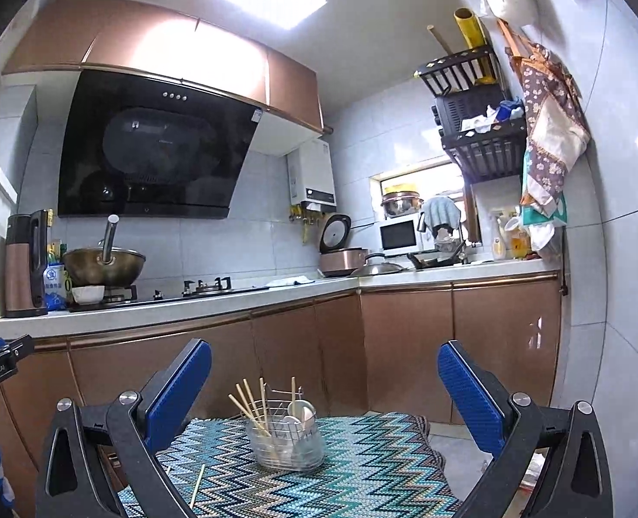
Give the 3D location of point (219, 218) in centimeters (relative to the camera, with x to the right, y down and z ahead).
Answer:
(-52.3, -21.5, 132.7)

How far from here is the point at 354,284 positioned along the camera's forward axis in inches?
48.09

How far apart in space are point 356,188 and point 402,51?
3.564 ft

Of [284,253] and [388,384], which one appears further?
[284,253]

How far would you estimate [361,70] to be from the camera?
1501 mm

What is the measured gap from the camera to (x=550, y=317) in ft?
2.229

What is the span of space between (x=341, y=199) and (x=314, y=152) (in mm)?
419

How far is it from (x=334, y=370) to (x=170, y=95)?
4.368ft

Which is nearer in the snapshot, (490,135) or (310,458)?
(310,458)

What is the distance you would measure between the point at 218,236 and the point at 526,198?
1.371 metres

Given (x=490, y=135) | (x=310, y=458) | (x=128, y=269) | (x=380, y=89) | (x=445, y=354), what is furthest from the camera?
(x=380, y=89)

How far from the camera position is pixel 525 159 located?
0.582 meters

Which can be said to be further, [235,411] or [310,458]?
[235,411]

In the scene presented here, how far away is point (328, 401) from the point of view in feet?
3.320

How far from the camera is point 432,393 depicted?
99.5 centimetres

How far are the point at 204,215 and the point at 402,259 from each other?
1201 mm

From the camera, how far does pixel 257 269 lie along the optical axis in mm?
1516

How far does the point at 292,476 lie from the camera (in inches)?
14.88

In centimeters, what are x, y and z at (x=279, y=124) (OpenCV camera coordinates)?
(-21.2, -71.9, 128.8)

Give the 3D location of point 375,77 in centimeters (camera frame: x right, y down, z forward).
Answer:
(40.6, -133.2, 158.4)

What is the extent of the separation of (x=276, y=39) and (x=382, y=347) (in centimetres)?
177.4

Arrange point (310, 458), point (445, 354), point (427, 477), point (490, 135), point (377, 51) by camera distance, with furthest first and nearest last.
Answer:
point (377, 51), point (490, 135), point (310, 458), point (427, 477), point (445, 354)

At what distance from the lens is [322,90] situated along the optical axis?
1725 millimetres
